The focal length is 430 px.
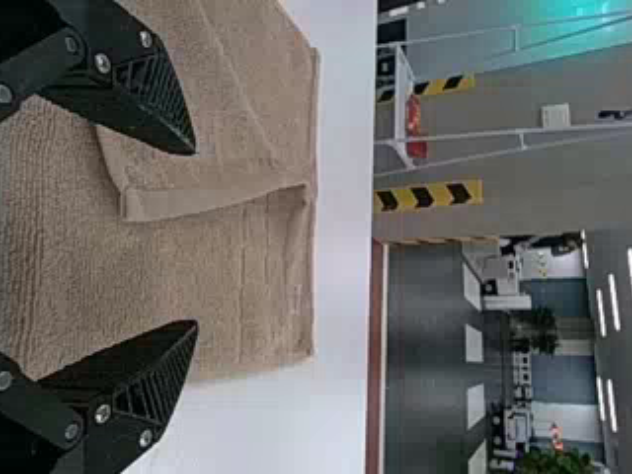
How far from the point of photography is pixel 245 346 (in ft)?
1.116

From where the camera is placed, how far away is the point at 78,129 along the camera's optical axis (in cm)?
23.8

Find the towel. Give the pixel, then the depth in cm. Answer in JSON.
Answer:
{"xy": [166, 275], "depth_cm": 28.2}

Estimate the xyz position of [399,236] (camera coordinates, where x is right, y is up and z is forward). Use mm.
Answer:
(561, 7, 2814)

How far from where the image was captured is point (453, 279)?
18.466 ft

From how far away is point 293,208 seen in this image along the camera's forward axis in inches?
16.18

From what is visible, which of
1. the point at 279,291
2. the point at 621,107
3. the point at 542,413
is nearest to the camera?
the point at 279,291

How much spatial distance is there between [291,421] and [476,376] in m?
7.386

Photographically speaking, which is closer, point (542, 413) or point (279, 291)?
point (279, 291)

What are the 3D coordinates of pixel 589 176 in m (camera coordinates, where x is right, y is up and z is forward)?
(1.231, 0.272, 1.813)

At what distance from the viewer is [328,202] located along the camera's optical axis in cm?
50.3

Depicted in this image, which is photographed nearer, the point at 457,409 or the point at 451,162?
the point at 451,162

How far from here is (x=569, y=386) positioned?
43.241 ft

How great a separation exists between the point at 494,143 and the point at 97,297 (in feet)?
7.067

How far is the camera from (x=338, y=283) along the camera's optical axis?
50.8 centimetres

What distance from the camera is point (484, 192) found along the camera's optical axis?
2.052m

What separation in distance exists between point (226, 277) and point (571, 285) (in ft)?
51.359

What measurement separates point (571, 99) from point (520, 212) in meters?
0.607
